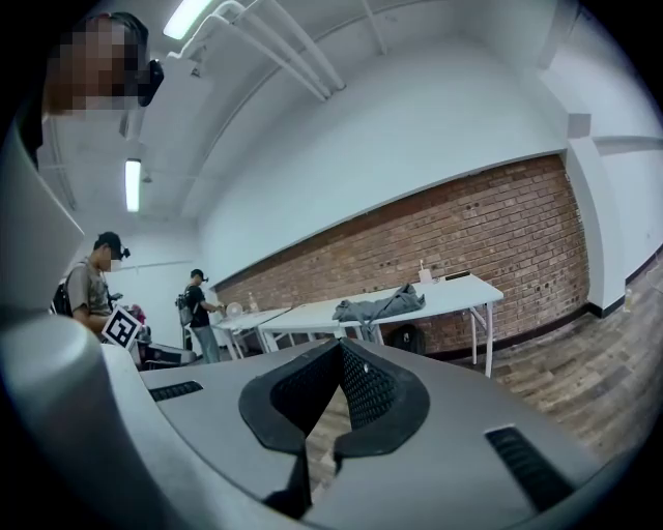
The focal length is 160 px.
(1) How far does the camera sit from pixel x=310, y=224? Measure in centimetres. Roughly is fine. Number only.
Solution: 140
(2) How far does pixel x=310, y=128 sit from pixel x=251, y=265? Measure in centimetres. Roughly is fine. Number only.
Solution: 183
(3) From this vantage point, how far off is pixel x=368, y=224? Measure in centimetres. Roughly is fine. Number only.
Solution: 130
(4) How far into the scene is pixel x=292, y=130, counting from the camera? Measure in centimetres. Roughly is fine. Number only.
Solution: 138
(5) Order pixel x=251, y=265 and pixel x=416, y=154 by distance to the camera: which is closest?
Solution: pixel x=416, y=154
